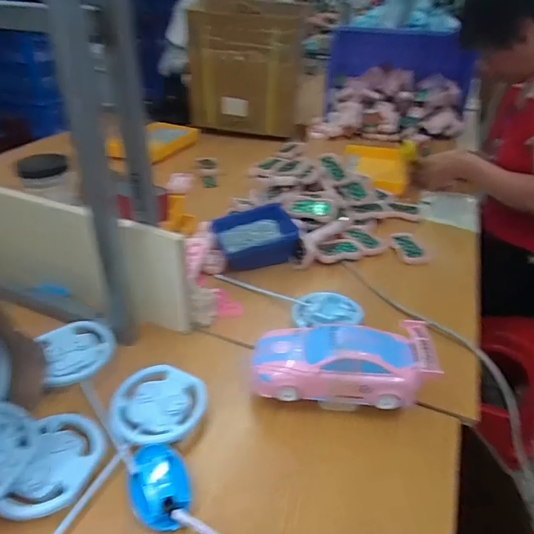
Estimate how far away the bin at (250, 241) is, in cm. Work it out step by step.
Opposite edges: (218, 248), (297, 228)
True span ~ 14.6 cm
Apparent span = sqrt((297 - 218)**2 + (248 - 228)**2) = 81 px
Focal length ~ 420 px
Distance = focal length * true span / apparent span = 420 * 14.6 / 81 = 75.7 cm
